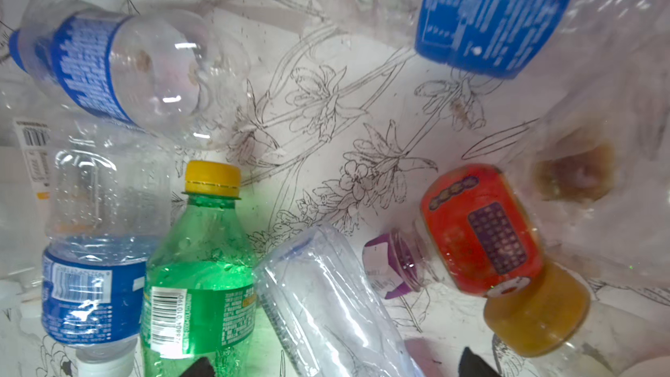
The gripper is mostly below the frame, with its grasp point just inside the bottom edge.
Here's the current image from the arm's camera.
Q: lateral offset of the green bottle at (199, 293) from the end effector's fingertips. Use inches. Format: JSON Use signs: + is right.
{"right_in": -2.8}

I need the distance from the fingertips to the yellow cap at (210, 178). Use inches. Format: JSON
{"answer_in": 4.5}

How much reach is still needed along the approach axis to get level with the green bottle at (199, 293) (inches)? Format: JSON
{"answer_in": 1.8}

